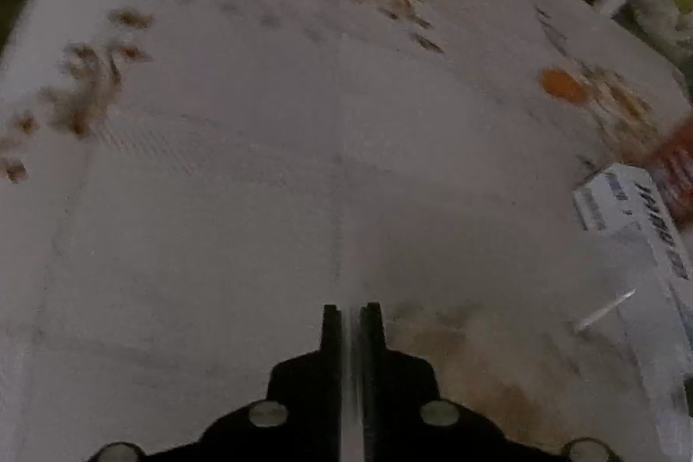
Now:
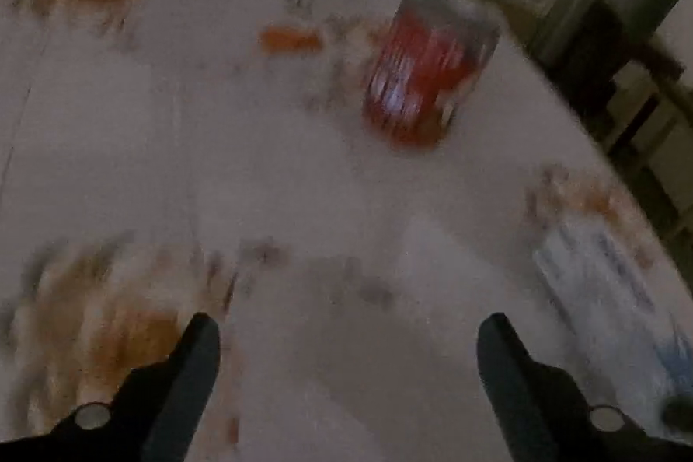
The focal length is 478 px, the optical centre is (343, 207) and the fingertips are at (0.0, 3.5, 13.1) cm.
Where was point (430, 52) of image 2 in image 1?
out of view
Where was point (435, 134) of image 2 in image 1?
[691, 227]
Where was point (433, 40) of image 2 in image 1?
out of view
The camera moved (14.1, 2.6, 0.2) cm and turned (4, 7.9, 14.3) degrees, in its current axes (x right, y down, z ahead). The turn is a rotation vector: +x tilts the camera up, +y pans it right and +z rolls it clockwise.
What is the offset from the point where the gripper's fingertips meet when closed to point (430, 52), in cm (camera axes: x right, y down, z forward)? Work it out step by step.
Match in image 1: out of view, so can't triangulate
Depth by eye ≈ 25.5 cm
Right of the camera ≈ 4.9 cm
Down from the camera ≈ -8.7 cm
From the fingertips = (right, down, depth) - fingertips = (4.9, -8.7, 25.5) - (0.0, 3.5, 13.1) = (4.9, -12.2, 12.4) cm
Would closing now pinch that exact spot? no
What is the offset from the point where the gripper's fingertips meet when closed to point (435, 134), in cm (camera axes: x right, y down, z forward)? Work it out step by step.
Match in image 1: (691, 227)
Lens distortion: too large to triangulate
Depth by eye ≈ 30.0 cm
Right of the camera ≈ 5.9 cm
Down from the camera ≈ -4.7 cm
From the fingertips = (right, down, depth) - fingertips = (5.9, -4.7, 30.0) - (0.0, 3.5, 13.1) = (5.9, -8.2, 16.9) cm
Would closing now pinch that exact spot? no
